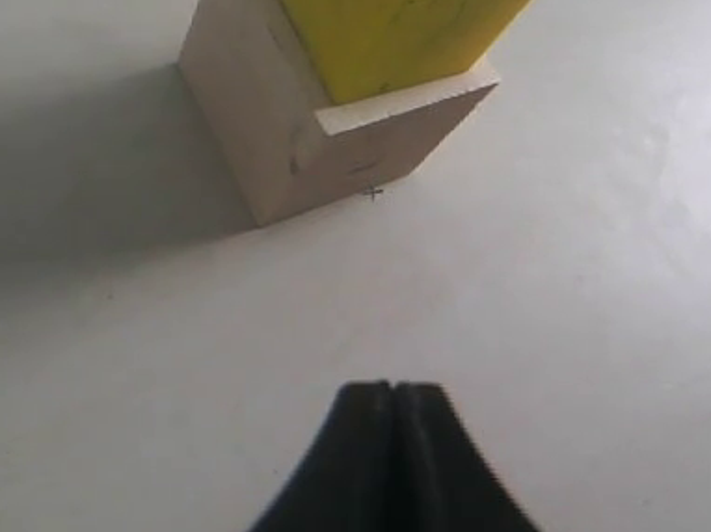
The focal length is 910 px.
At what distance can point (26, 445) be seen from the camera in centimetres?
30.9

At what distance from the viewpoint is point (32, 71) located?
0.354 metres

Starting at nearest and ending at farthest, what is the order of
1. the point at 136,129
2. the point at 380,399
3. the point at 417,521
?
the point at 417,521 → the point at 380,399 → the point at 136,129

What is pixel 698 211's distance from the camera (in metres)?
0.460

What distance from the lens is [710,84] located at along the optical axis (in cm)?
49.7

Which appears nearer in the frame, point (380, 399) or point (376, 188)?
point (380, 399)

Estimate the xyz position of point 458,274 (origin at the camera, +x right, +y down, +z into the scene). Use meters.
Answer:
(0.045, 0.004, 0.393)

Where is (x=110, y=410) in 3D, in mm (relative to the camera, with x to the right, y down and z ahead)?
(-84, 49, 322)

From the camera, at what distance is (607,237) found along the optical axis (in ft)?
1.415

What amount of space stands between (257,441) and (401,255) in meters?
0.099

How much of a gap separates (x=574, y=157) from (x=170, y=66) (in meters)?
0.196

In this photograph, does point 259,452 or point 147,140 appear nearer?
point 259,452

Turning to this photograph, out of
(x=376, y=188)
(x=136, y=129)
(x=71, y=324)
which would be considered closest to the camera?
(x=71, y=324)

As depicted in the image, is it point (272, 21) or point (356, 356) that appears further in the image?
point (356, 356)

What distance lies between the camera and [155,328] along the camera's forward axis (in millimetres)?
337

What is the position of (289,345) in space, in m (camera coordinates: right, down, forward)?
(-0.025, 0.030, 0.354)

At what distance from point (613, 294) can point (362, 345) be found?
130 mm

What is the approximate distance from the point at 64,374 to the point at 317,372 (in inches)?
3.59

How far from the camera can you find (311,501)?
88 millimetres

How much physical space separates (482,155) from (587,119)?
6.9 centimetres

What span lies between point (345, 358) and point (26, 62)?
16.7 centimetres

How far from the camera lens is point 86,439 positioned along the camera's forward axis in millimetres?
316

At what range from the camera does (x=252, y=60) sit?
320 mm
